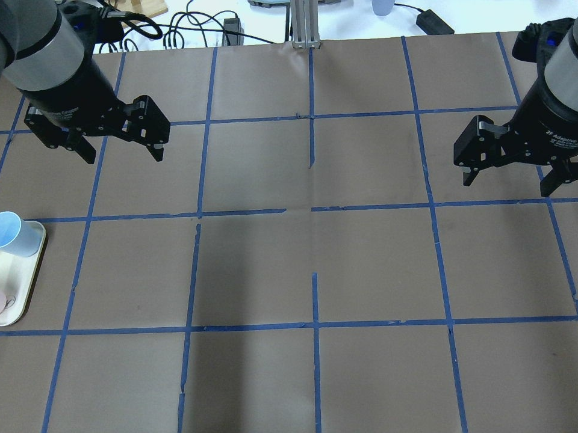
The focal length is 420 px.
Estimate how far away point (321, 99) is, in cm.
99.9
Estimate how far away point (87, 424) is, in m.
0.736
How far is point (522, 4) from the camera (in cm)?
120.5
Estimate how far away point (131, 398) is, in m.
0.748
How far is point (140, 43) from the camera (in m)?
1.213
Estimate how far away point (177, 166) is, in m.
0.947
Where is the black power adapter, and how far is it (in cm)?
(233, 33), 118.6 cm
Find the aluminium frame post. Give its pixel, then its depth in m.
(304, 13), 0.970 m
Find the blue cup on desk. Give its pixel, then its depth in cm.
(380, 7), 118.8 cm
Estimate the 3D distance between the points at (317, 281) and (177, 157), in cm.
42.9
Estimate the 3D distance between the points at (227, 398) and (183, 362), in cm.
10.6
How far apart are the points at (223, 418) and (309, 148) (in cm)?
56.9
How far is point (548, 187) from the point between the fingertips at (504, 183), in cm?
4.6
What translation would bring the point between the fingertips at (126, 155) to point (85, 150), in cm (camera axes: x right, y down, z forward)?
-4.5, -0.5, -1.7
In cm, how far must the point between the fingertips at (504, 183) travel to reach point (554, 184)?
5.3
